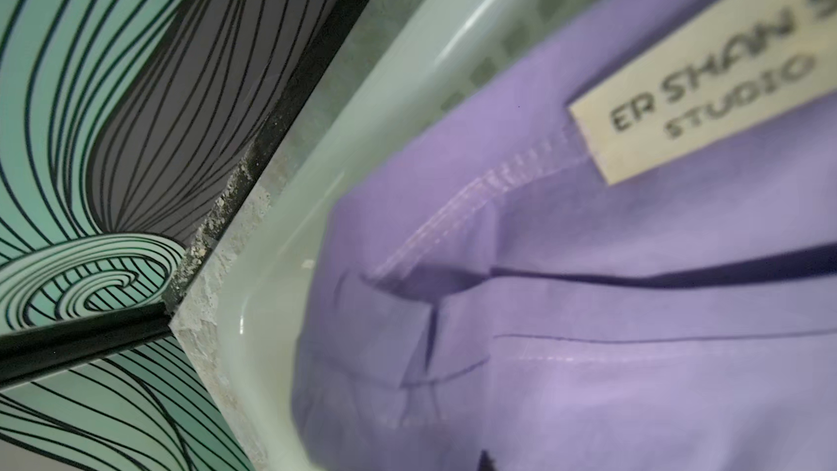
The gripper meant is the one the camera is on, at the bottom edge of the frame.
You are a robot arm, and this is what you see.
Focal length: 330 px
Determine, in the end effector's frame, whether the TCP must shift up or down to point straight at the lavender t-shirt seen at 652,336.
up
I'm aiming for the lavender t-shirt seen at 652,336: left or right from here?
right
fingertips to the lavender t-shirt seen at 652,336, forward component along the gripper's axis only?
14 millimetres
